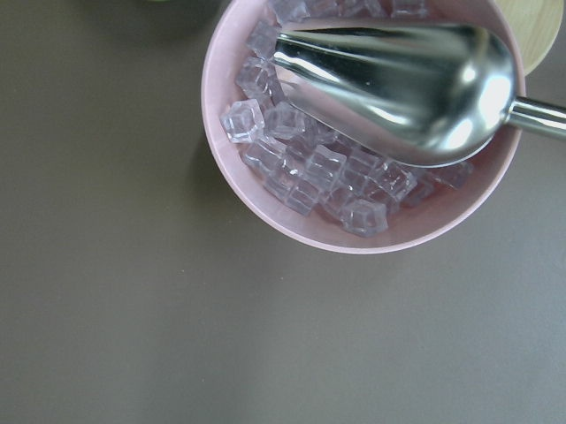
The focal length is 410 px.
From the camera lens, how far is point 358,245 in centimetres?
28.1

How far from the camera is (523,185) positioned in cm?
34.4

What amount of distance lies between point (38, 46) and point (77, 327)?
0.801 feet

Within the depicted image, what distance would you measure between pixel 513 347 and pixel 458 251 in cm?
9.2

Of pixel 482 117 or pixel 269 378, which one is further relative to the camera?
pixel 269 378

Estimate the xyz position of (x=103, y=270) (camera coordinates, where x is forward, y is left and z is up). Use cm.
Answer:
(34.7, 15.3, -5.1)

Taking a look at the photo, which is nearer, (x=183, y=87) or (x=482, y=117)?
(x=482, y=117)

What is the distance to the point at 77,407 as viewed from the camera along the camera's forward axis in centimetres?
34.5

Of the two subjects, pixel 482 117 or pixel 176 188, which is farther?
pixel 176 188

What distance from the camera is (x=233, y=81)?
0.308 m

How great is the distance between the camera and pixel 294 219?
299mm

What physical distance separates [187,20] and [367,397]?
1.162ft

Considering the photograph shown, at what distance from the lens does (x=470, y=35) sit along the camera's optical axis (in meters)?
0.244

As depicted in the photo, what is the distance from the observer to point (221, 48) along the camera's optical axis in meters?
0.287

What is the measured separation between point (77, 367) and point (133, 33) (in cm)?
29.0

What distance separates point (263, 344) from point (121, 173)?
0.620 feet

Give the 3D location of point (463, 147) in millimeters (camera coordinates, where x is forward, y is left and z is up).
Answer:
(263, -116, 40)

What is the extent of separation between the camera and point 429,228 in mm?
278

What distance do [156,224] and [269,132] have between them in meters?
0.124

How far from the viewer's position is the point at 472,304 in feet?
1.123

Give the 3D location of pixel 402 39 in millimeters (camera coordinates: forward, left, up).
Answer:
(249, -72, 105)
